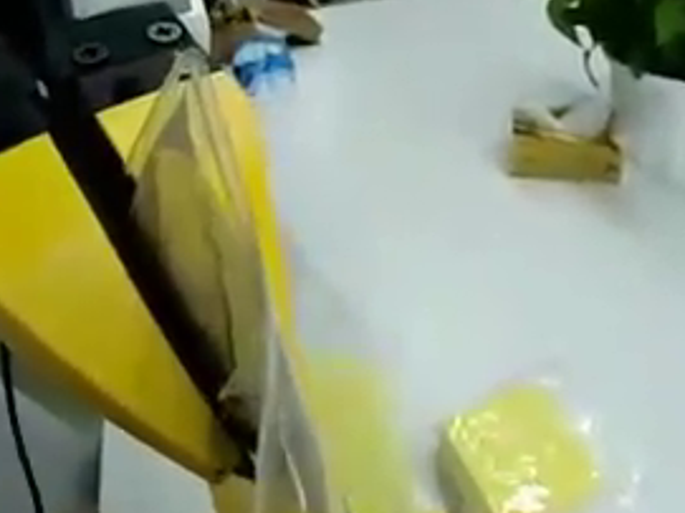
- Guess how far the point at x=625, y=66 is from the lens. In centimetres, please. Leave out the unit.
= 51.9
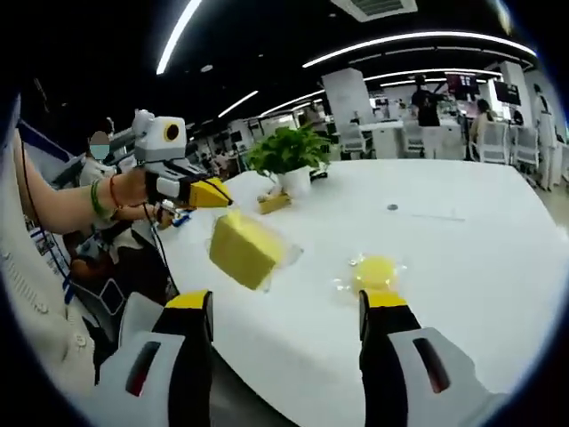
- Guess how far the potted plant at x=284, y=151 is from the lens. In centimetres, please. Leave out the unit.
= 73.2
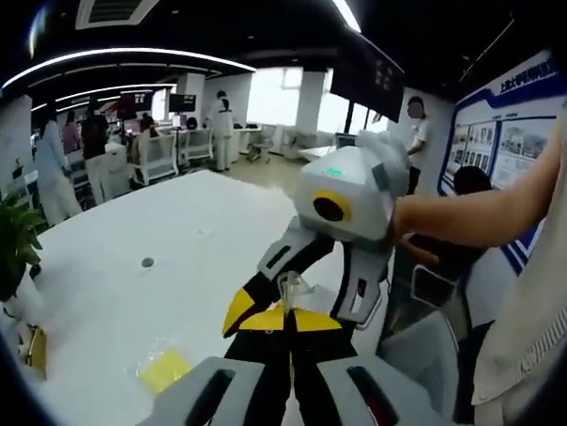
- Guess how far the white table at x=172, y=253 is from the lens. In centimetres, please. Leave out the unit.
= 51.7
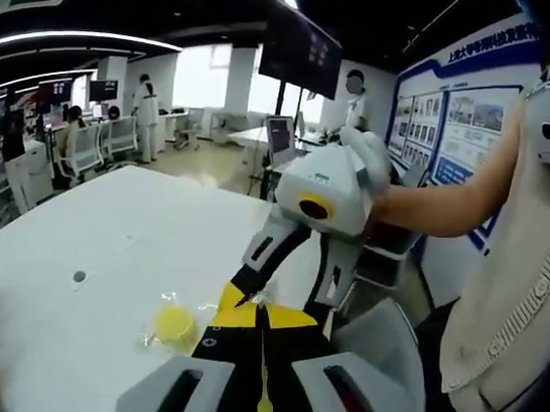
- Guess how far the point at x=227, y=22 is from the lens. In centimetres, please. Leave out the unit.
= 288.5
